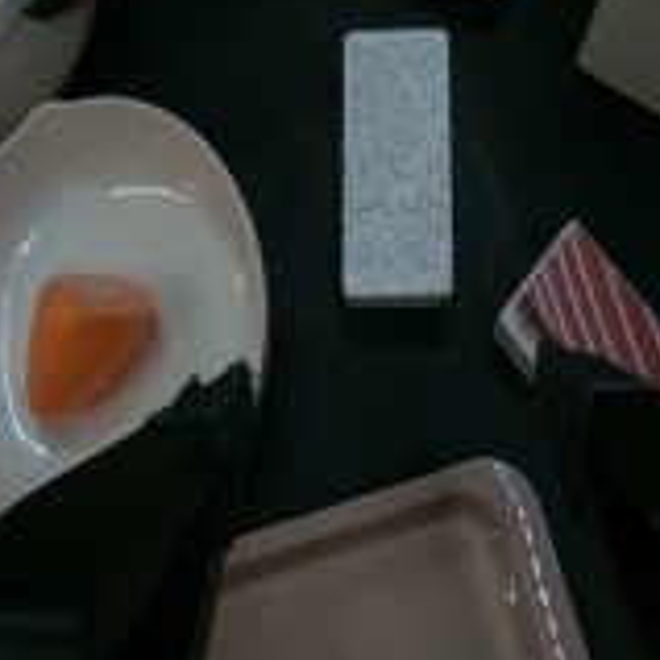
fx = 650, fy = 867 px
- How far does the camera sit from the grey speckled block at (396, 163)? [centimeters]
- 19.5 cm.
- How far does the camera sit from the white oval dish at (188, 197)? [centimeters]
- 20.7 cm.
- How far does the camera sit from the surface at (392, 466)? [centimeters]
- 19.7 cm.
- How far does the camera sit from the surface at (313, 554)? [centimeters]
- 19.4 cm.
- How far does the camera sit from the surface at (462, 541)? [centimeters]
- 19.2 cm.
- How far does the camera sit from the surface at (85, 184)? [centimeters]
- 20.6 cm.
